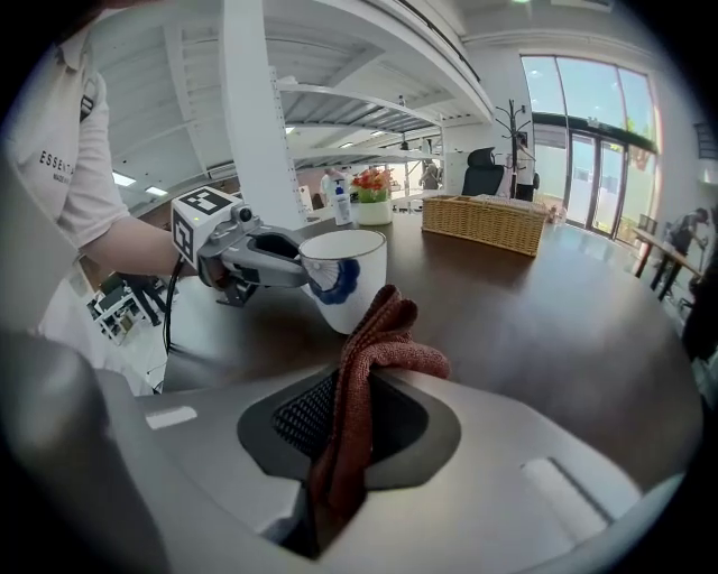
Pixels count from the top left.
Q1. Could you figure out which of the cloth at (361,381) and the mug at (343,278) is farther away? Use a full sentence.
A1. Of the cloth at (361,381) and the mug at (343,278), the one farther from the camera is the mug.

Q2. In this picture, how far from the camera is the spot at (233,368)? Use a full sentence.
A2. Along the camera's viewing axis, the spot at (233,368) is 15.7cm out.

Q3. I'd like the distance from the camera to the spot at (274,305). Use a full sentence.
A3. The camera sees the spot at (274,305) at a depth of 25.1cm.

